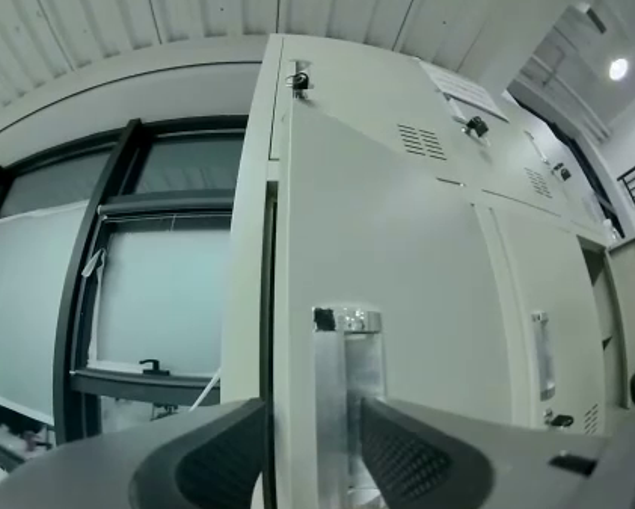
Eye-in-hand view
What distance separates the spot at (x=472, y=135) from the camera? (in cm) Round it.
35 cm
How much distance separates the camera from the spot at (x=252, y=269)? (in cm) Round it.
19 cm
How far from the spot at (x=186, y=271) is the spot at (x=252, y=269)? (in cm) Round it.
90 cm
